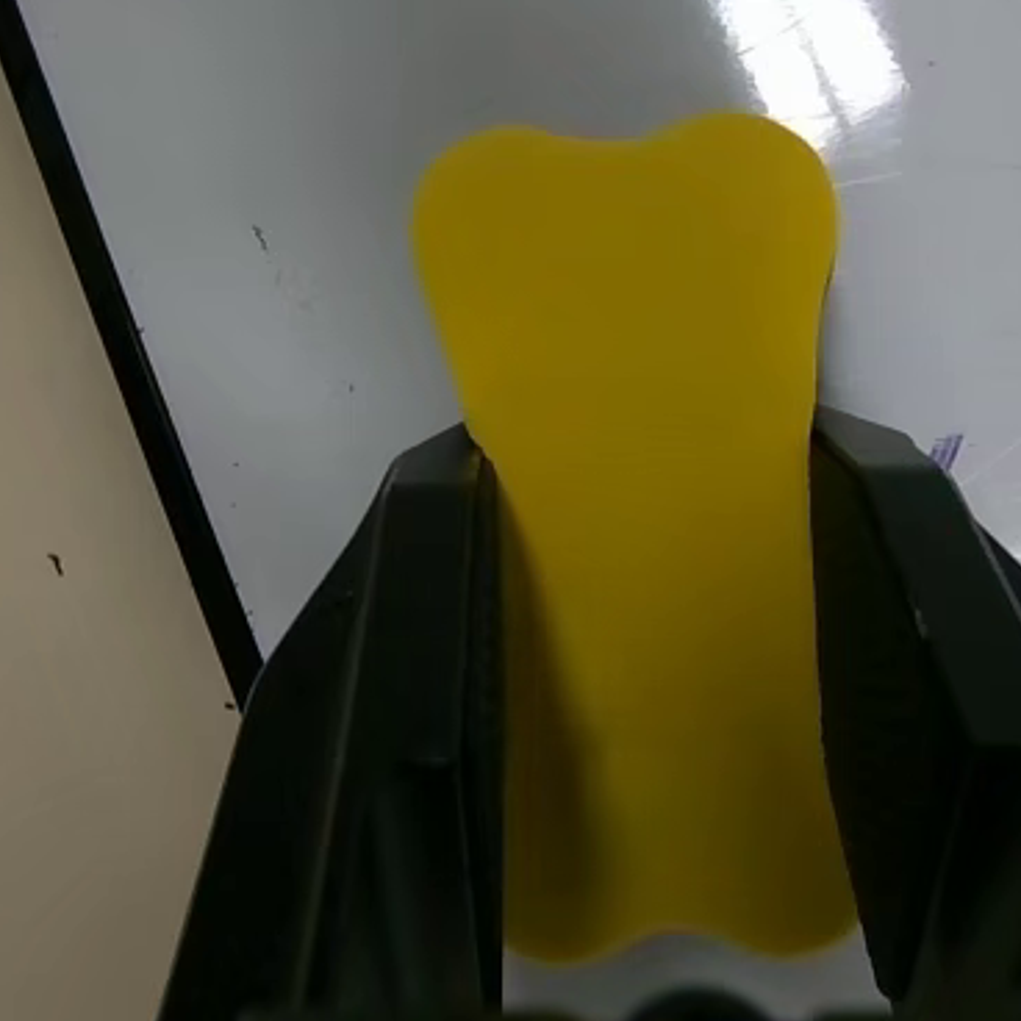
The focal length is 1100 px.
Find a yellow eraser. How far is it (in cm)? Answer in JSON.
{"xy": [622, 289], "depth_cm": 8.8}
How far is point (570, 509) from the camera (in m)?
0.087
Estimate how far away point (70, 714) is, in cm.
12.0
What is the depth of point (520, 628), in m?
0.087
